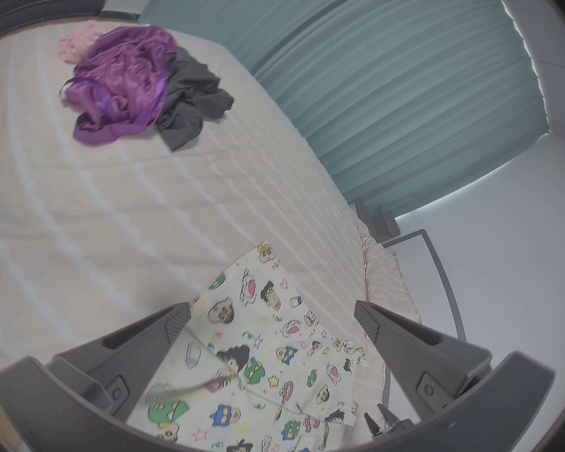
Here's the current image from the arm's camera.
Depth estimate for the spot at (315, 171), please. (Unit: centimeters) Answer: Maybe 93.7 cm.
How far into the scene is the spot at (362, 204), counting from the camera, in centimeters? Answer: 163.1 cm from the camera.
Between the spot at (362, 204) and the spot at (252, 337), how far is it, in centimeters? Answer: approx 164.9 cm
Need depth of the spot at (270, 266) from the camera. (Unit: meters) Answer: Estimated at 0.367 m.
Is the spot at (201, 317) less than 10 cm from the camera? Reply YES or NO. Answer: NO.
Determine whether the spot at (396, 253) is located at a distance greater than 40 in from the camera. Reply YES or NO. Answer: YES.
